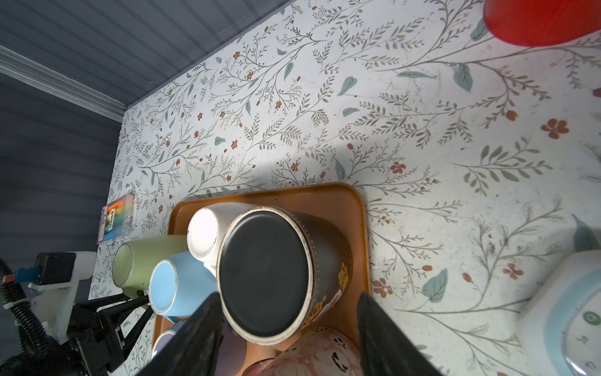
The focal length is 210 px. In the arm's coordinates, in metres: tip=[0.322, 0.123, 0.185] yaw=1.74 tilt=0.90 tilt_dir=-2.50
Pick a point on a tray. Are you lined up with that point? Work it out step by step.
Tray: pixel (332, 201)
Where the gripper would land if it went straight down: (364, 273)
Error right in the image ≈ -0.030 m
Error up in the image ≈ 0.080 m
Image right, in the arm's axes = (cos(yaw), sin(yaw)) = (cos(1.74), sin(1.74)) = (-0.168, 0.986)
Image up, in the arm's axes = (-sin(yaw), cos(yaw)) = (-0.986, -0.168)
Move = error right · image right + error up · image up = -0.030 · (-0.168, 0.986) + 0.080 · (-0.986, -0.168) = (-0.074, -0.043) m
Goal = tip + move = (0.322, 0.123) + (-0.074, -0.043) = (0.248, 0.080) m
Length of the move = √((-0.074)² + (-0.043)²) = 0.086 m
Lined up (within 0.02 m)? 0.086 ≥ 0.02, so no
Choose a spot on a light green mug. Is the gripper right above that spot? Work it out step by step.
Light green mug: pixel (141, 253)
Where the gripper would land if it went straight down: (364, 273)
Error right in the image ≈ -0.284 m
Error up in the image ≈ 0.021 m
Image right, in the arm's axes = (cos(yaw), sin(yaw)) = (cos(1.74), sin(1.74)) = (-0.168, 0.986)
Image up, in the arm's axes = (-sin(yaw), cos(yaw)) = (-0.986, -0.168)
Move = error right · image right + error up · image up = -0.284 · (-0.168, 0.986) + 0.021 · (-0.986, -0.168) = (0.027, -0.284) m
Goal = tip + move = (0.322, 0.123) + (0.027, -0.284) = (0.349, -0.161) m
Length of the move = √(0.027² + (-0.284)²) = 0.285 m
Lined up (within 0.02 m)? 0.285 ≥ 0.02, so no
